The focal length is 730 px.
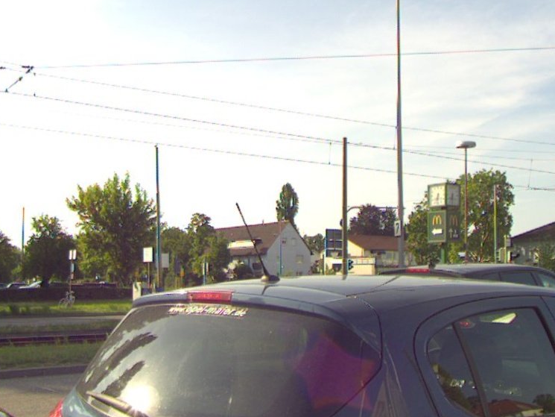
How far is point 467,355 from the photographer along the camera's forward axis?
2296 millimetres

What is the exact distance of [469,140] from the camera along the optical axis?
58848 mm

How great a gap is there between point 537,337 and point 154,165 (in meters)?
52.2

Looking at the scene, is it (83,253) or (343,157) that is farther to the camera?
(83,253)

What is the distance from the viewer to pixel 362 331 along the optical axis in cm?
216

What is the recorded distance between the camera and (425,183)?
33.6m

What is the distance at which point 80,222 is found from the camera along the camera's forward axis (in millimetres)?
61369

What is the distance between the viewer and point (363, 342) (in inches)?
83.6

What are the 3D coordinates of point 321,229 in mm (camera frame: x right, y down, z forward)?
(2790, 1383, 49012)

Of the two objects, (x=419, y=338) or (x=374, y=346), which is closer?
(x=374, y=346)

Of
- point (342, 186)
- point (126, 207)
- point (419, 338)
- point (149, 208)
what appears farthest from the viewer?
point (149, 208)

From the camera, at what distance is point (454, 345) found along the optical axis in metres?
2.43

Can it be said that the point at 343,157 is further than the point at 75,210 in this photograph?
No

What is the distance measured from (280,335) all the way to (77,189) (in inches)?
2428

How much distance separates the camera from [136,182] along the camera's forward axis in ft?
206

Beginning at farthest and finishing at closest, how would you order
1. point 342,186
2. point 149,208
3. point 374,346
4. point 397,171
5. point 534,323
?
point 149,208, point 342,186, point 397,171, point 534,323, point 374,346

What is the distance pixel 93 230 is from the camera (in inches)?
2364

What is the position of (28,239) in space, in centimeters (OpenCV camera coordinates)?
(-1923, 224, 5484)

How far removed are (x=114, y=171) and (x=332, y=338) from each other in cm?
6127

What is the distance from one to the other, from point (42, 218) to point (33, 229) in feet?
3.96

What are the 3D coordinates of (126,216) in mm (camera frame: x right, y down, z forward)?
(-12404, 683, 59155)

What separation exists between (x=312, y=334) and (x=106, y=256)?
203 ft

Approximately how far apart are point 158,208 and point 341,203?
2181 cm
